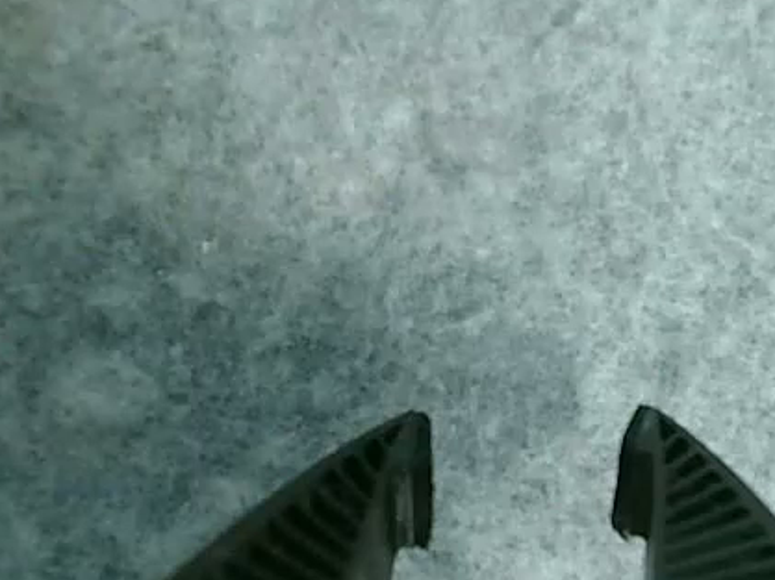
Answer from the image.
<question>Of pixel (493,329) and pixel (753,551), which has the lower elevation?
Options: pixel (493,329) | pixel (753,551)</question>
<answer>pixel (493,329)</answer>
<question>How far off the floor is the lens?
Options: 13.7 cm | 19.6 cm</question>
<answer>13.7 cm</answer>
